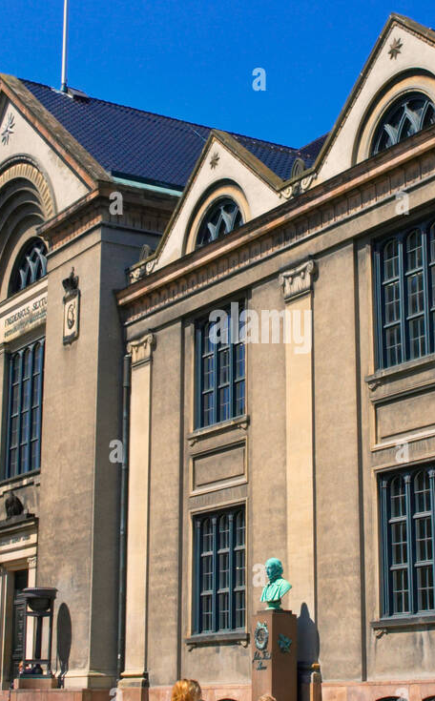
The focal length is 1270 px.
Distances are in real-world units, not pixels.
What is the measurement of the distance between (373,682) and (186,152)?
21.1 metres

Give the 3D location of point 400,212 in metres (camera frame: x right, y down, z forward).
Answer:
(3.63, -2.75, 25.24)

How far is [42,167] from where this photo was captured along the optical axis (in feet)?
128

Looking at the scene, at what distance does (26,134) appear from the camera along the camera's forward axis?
133 feet

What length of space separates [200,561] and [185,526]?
99 cm

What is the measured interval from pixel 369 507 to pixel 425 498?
151 cm

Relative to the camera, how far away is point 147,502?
107ft

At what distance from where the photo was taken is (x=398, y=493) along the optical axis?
2479 centimetres

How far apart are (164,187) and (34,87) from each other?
872 cm

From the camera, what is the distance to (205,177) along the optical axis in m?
32.7

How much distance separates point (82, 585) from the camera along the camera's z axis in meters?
33.3

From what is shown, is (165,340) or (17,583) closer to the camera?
(165,340)

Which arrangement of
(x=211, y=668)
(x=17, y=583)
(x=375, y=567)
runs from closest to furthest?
(x=375, y=567), (x=211, y=668), (x=17, y=583)

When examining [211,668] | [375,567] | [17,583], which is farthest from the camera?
[17,583]

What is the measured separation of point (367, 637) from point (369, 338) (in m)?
5.99

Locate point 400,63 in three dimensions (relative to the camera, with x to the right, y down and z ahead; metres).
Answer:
(3.72, -5.84, 25.92)

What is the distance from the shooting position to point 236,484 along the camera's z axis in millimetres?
29390

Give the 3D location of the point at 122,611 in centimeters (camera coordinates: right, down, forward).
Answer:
(-246, 677, 3296)

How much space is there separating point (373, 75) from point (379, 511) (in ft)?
29.9

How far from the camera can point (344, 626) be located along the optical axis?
25.1m

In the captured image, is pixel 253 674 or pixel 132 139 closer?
pixel 253 674

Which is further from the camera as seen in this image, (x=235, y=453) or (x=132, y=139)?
(x=132, y=139)

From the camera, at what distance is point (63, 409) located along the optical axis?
35830 millimetres
